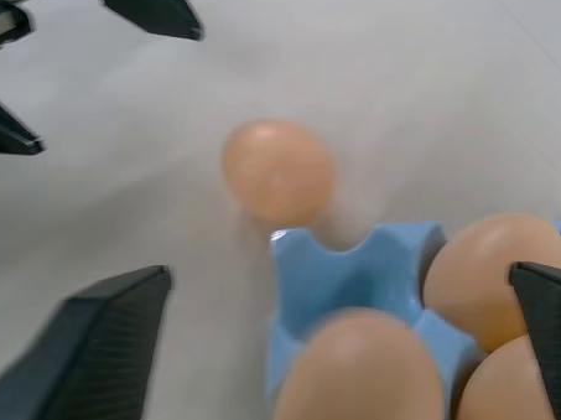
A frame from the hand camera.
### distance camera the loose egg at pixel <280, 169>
~18.6 centimetres.

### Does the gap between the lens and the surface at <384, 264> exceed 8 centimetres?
Yes.

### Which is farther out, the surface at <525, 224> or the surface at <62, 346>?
The surface at <525, 224>.

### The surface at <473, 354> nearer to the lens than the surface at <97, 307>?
No.

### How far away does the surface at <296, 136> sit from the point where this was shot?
~19.1 centimetres.

